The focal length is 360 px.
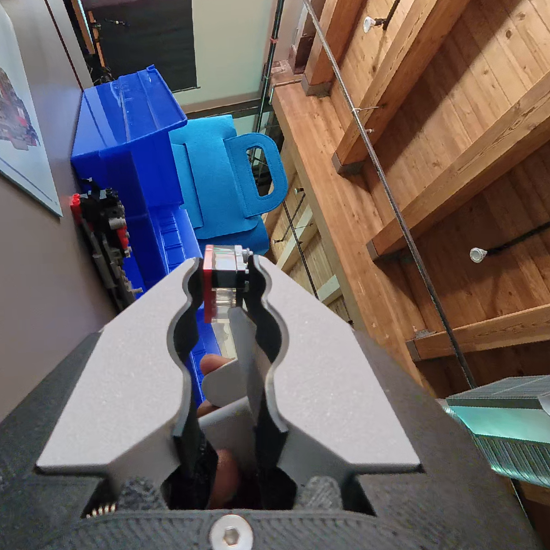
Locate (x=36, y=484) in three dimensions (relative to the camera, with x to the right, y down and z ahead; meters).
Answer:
(-0.041, 0.036, 0.053)

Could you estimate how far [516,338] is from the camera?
9.267 feet

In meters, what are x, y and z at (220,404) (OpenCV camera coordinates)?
(-0.033, 0.076, 0.197)

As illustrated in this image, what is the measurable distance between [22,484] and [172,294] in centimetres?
6.1

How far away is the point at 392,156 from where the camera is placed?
13.626ft

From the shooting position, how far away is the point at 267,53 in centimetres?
496.1

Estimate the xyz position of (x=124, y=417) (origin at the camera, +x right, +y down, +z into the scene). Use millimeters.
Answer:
(-31, 29, 67)

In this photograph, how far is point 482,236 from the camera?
3297mm

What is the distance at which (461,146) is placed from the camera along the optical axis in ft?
10.84

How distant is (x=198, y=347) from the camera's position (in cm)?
59.1

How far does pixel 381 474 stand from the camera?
63mm

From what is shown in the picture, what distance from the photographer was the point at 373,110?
3813 millimetres

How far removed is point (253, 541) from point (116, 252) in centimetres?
26.1

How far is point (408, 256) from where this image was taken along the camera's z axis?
425.8 centimetres

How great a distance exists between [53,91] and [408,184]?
4093mm
